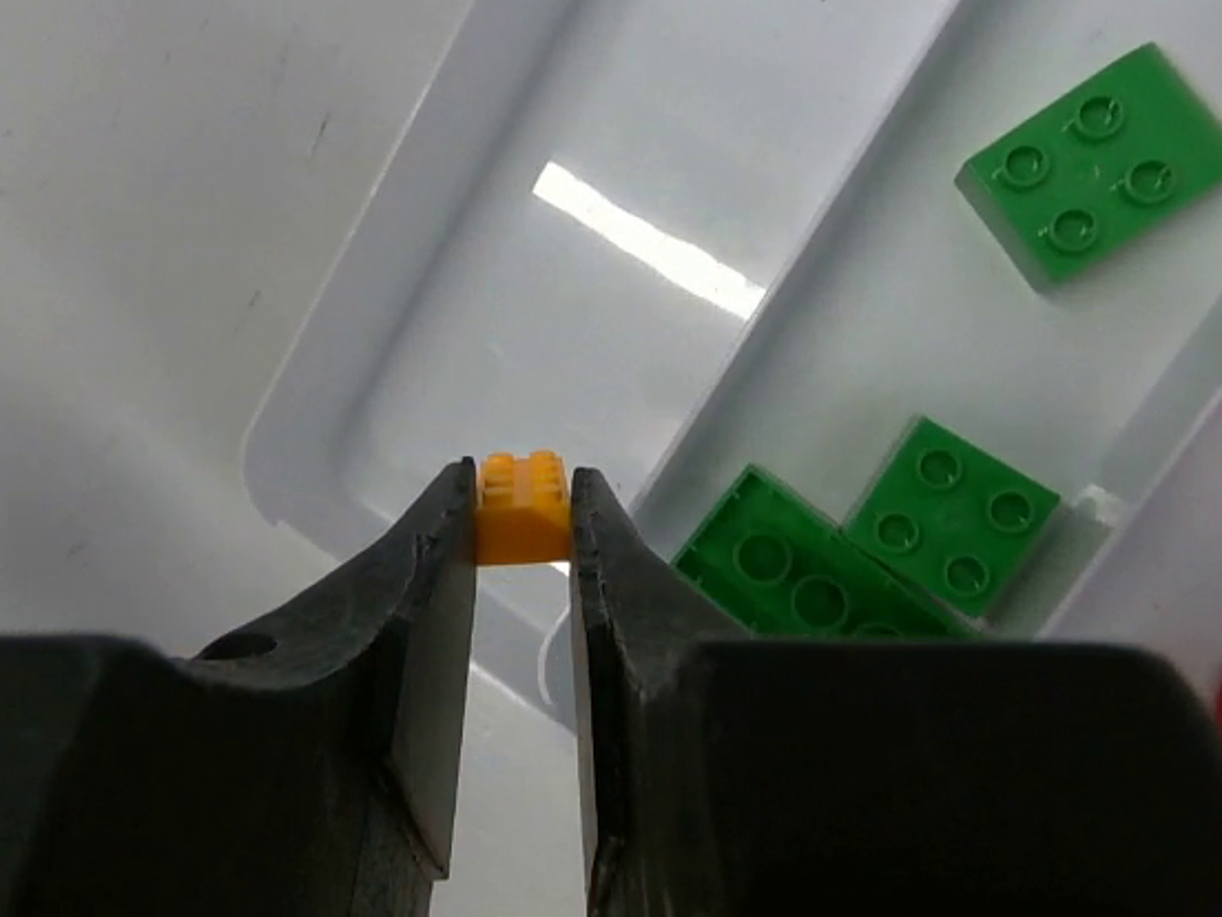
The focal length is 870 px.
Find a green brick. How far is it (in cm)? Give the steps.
Position in the image: (1116, 158)
Edges: (1056, 102), (1142, 232)
Apparent span = √((1142 − 1056)² + (232 − 102)²) = 156 px
Actual span ≈ 3.1 cm
Depth = focal length × actual span / apparent span = 870 × 3.1 / 156 = 17.3 cm
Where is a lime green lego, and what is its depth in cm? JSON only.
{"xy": [767, 557], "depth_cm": 20.2}
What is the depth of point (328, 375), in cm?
25.3
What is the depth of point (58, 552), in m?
0.285
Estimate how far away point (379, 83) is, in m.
0.249
